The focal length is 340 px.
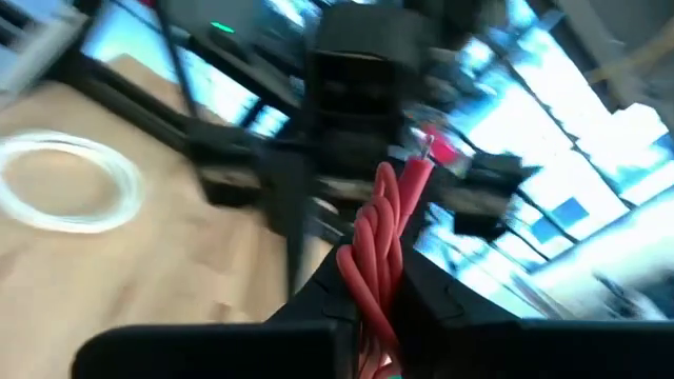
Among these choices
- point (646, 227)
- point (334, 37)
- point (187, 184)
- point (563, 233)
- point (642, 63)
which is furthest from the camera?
point (563, 233)

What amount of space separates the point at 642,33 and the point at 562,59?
2.124 feet

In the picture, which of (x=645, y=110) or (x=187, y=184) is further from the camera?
(x=645, y=110)

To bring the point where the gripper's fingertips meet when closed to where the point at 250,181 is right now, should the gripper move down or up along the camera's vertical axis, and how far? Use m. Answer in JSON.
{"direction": "up", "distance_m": 0.023}

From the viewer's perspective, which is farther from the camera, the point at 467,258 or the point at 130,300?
the point at 467,258

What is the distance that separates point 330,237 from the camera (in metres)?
0.661

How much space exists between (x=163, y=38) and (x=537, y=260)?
15.482ft

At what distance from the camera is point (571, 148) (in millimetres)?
3737

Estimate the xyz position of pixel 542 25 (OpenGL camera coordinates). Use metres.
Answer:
(1.864, 1.544, -3.180)

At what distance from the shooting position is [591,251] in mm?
3900

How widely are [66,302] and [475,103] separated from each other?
12.588 ft

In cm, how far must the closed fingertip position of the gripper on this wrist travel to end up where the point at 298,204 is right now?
5.9

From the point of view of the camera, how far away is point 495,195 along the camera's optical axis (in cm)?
18.0

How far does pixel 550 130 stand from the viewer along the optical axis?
12.050ft

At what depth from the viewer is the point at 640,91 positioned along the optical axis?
3400 millimetres

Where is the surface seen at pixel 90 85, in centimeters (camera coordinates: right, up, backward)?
(-36.2, 14.8, -48.1)

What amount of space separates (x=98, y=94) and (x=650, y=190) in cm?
488.8

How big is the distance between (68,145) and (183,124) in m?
0.181

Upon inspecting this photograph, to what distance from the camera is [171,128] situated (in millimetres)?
538

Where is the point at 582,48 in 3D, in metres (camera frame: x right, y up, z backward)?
(2.284, 1.353, -3.242)

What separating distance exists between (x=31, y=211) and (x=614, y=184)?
4832mm

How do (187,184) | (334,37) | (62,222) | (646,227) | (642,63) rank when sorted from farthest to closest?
(646,227) → (642,63) → (187,184) → (62,222) → (334,37)

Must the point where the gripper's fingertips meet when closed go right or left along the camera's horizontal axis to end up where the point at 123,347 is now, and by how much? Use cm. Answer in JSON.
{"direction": "left", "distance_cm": 3.4}

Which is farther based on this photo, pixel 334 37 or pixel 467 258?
pixel 467 258

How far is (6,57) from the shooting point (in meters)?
0.398

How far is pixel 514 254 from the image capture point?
4346mm

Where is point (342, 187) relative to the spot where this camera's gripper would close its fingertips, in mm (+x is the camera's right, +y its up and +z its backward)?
(-11, 20, -79)
